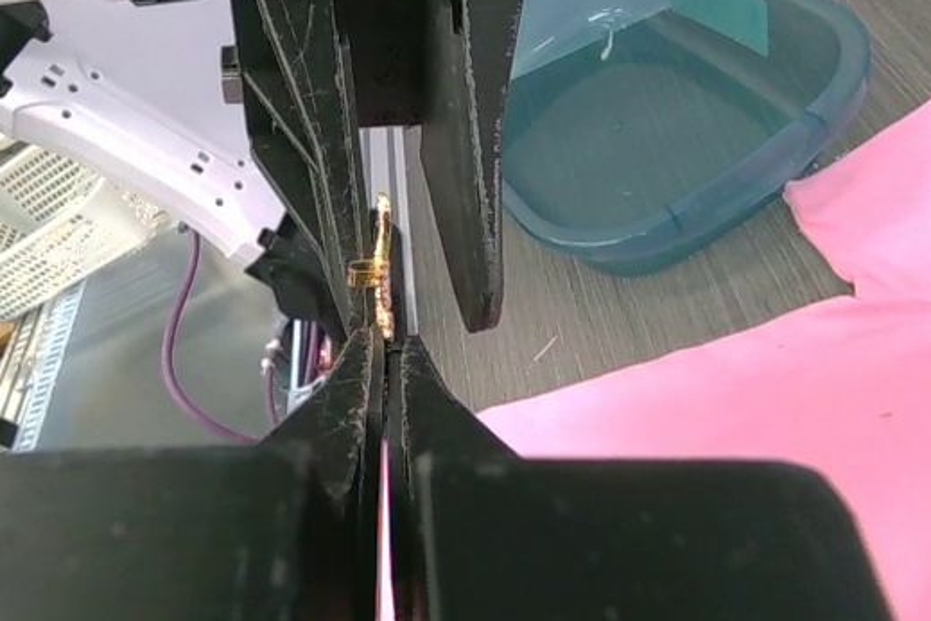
In the pointing direction, the distance still to close between the jaws and the cloth at (854, 388) is 0.116m.
Taken left-right from the claw, the cloth at (854, 388) is located 0.256m to the right.
